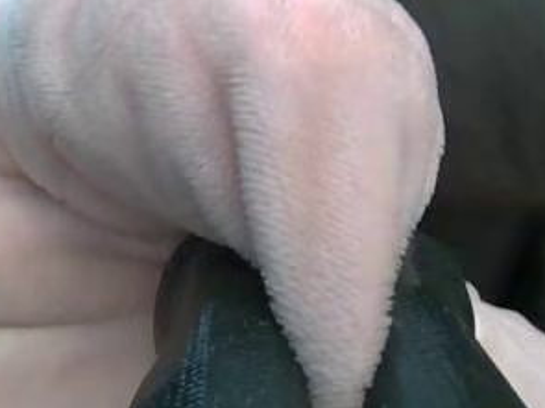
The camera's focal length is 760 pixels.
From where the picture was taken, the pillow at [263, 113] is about 7 centimetres away.
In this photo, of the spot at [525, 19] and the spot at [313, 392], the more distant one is the spot at [525, 19].
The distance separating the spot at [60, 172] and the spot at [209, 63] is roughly 4 centimetres.
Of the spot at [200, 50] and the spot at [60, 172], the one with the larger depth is the spot at [60, 172].
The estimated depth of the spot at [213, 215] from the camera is 7 centimetres.
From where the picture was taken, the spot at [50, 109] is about 9 centimetres away.
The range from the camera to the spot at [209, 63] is 7 centimetres.
